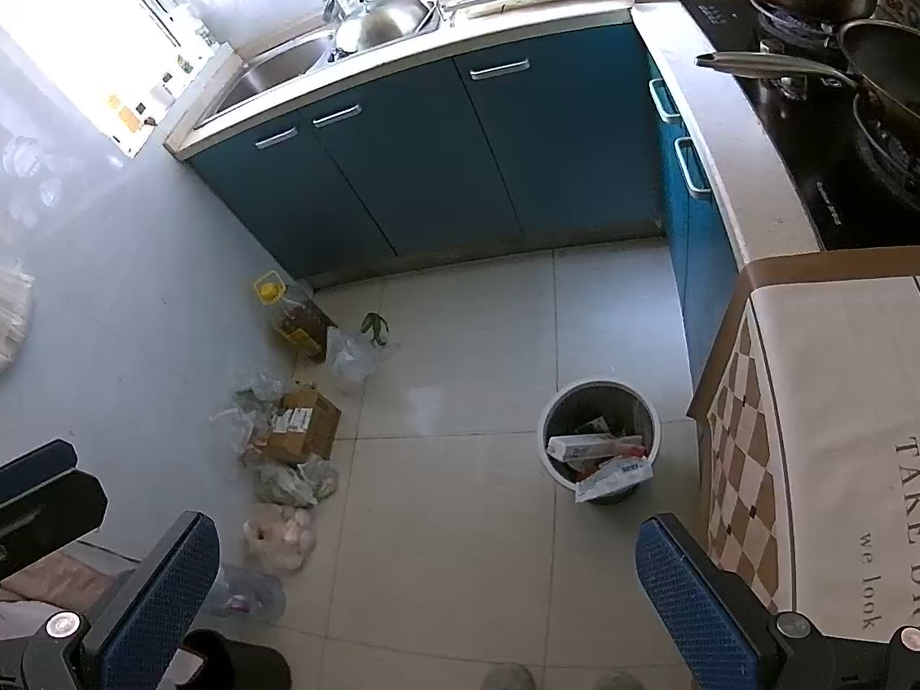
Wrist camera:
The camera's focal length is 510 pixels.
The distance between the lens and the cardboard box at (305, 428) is 136.2 cm.
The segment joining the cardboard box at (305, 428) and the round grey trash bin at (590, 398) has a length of 76.5 cm.
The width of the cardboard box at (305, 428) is 18.2 cm.
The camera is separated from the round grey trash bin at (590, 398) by 102.0 cm.
